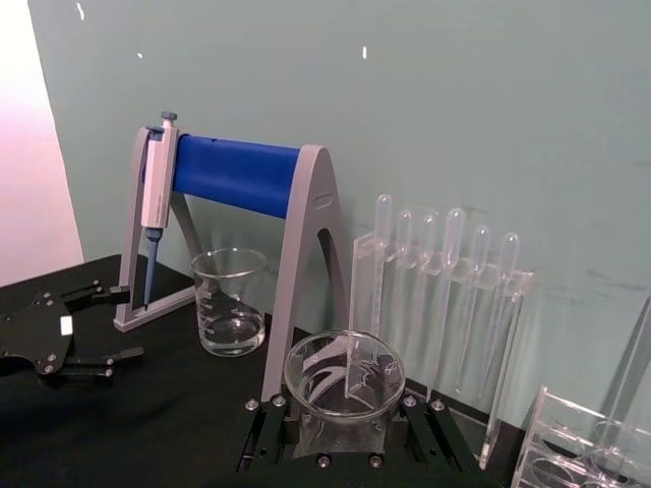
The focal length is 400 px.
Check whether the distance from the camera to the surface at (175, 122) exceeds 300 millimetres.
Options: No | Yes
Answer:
Yes
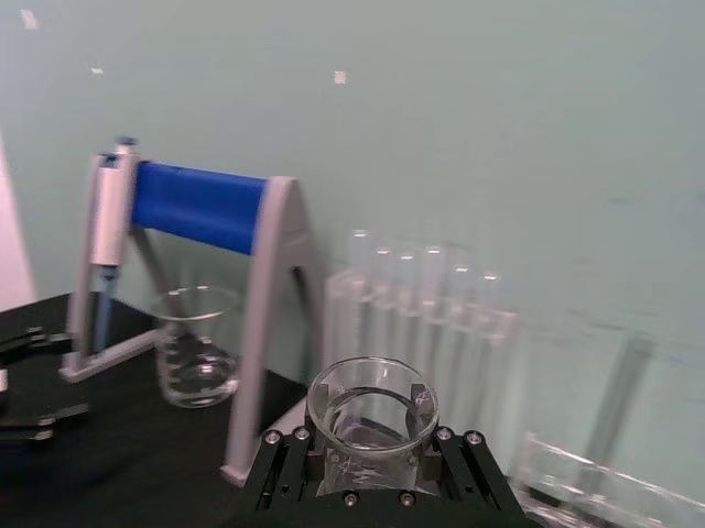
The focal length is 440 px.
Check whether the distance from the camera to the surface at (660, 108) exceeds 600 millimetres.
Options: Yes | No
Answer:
No
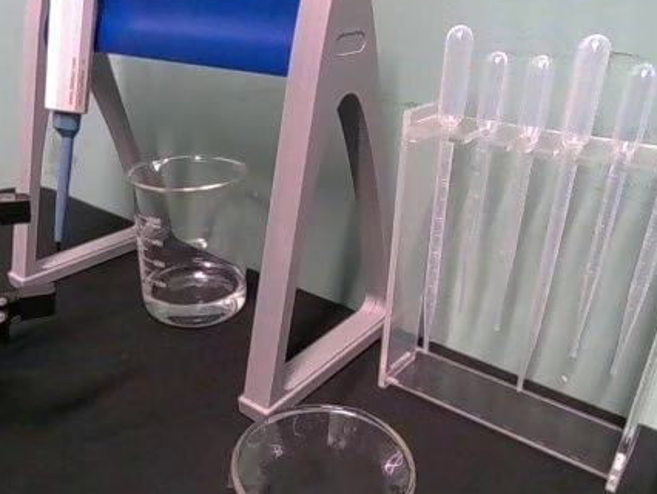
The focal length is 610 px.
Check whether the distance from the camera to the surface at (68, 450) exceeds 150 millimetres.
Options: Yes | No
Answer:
Yes
